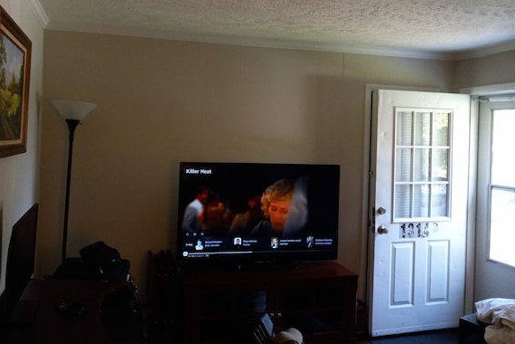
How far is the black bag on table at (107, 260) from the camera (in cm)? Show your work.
Endpoints: (80, 260), (129, 261)
Actual span ≈ 31.0 cm
Span in the image = √((129 − 80)² + (261 − 260)²) = 49 px
Focal length ≈ 430 px
Distance = focal length × actual span ÷ span in the image = 430 × 31.0 ÷ 49 = 272.0 cm
